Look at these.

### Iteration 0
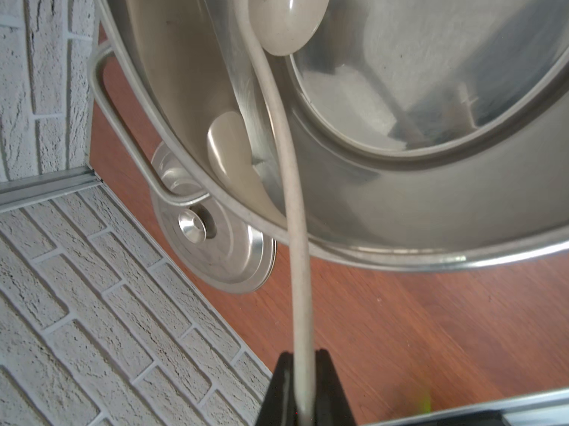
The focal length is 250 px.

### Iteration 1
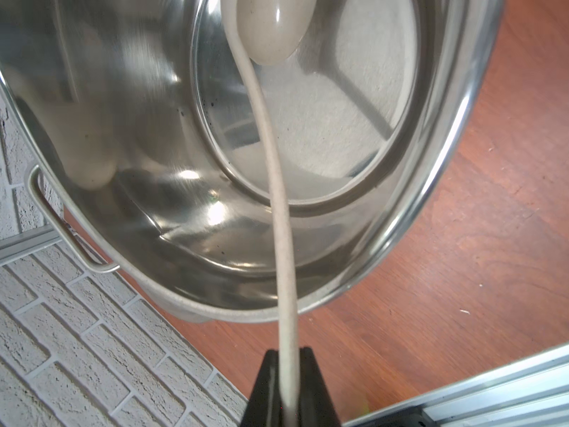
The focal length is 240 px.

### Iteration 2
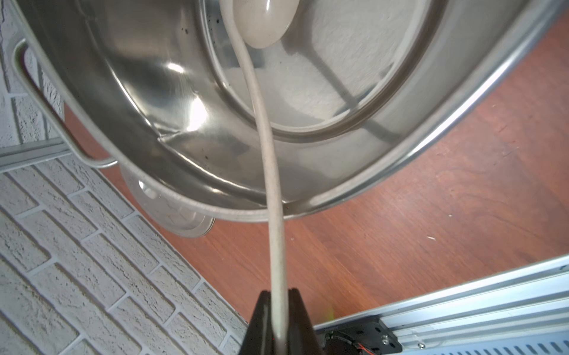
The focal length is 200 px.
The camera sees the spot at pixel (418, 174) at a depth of 22 cm.
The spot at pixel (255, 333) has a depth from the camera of 7 cm.
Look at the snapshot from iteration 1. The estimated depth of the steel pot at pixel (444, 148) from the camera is 7 cm.
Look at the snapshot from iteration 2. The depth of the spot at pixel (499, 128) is 18 cm.
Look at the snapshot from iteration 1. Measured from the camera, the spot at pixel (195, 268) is 20 cm away.
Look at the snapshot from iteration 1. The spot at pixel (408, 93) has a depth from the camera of 20 cm.
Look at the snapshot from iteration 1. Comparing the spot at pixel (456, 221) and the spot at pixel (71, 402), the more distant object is the spot at pixel (71, 402).
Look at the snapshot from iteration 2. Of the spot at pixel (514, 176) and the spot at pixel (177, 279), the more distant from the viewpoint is the spot at pixel (177, 279).
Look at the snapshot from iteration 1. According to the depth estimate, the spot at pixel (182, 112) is 25 cm from the camera.
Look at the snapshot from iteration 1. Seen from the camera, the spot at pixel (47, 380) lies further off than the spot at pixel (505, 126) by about 25 cm.
